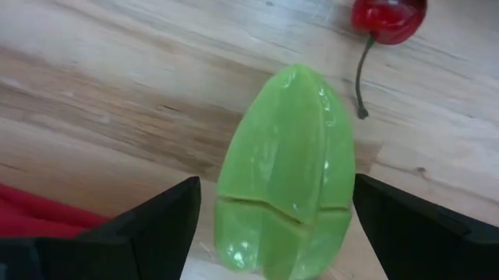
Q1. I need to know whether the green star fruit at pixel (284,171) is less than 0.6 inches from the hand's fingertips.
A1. No

